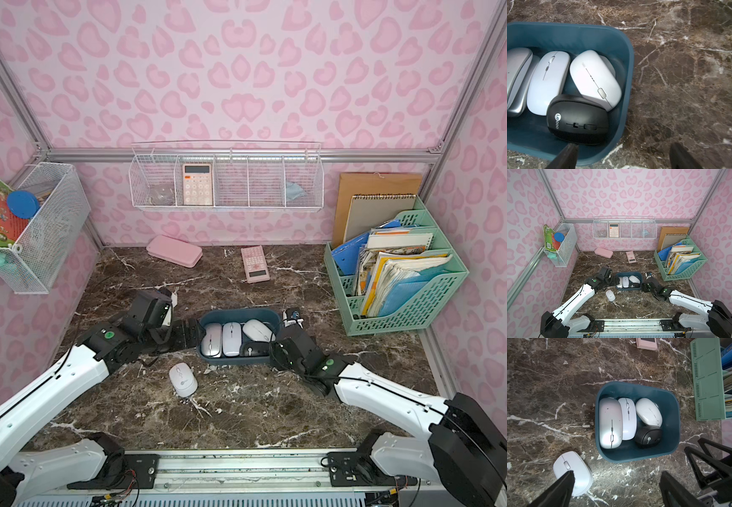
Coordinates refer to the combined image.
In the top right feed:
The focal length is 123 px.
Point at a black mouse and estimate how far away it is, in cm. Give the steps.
Position in the image: (578, 121)
Opposite edges: (547, 112), (608, 128)
Size in pixels = √((608 - 547)² + (128 - 112)²) = 63 px
Physical size ≈ 8.8 cm
Distance = focal length · physical size / size in pixels = 123 · 8.8 / 63 = 17.2 cm
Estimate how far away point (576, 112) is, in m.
0.165
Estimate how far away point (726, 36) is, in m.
0.217
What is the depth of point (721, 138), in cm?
17.1
